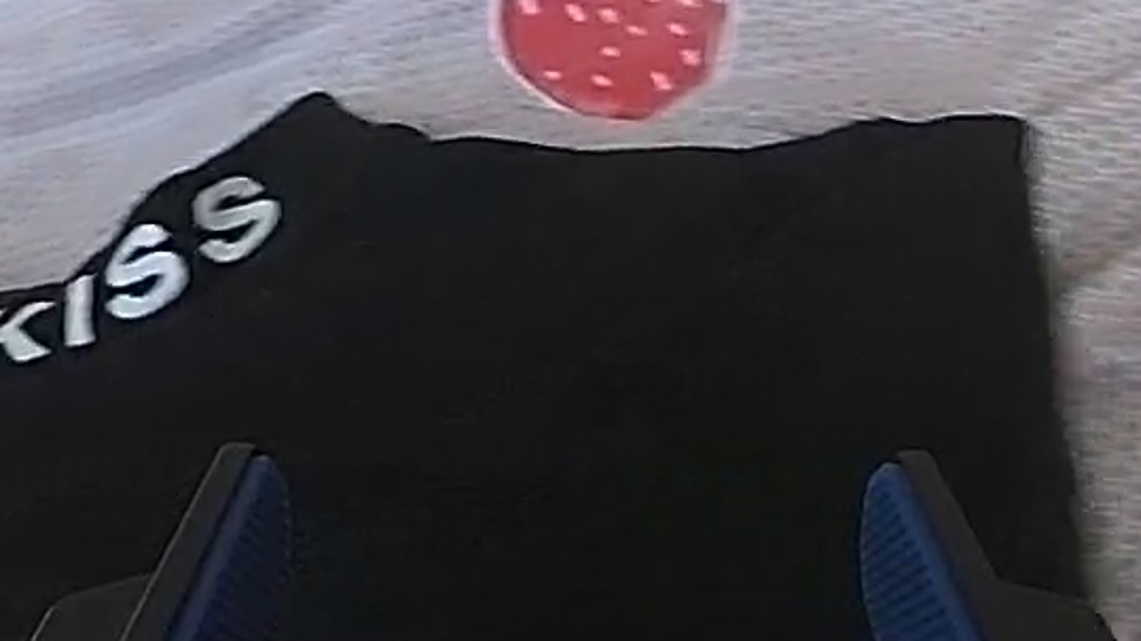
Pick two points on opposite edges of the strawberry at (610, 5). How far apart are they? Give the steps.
Actual size ≈ 5.8 cm
Edge pixels: (496, 5), (729, 5)
Size in the image = 729 - 496 = 233 px
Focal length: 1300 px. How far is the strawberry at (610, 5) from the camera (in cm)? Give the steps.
Depth = focal length * actual size / size in the image = 1300 * 5.8 / 233 = 32.4 cm
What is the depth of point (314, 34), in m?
0.338
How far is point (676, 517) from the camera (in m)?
0.195
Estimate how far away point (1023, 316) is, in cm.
20.8
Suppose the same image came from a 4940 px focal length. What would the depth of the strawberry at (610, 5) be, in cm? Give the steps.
Depth = focal length * actual size / size in the image = 4940 * 5.8 / 233 = 123.0 cm
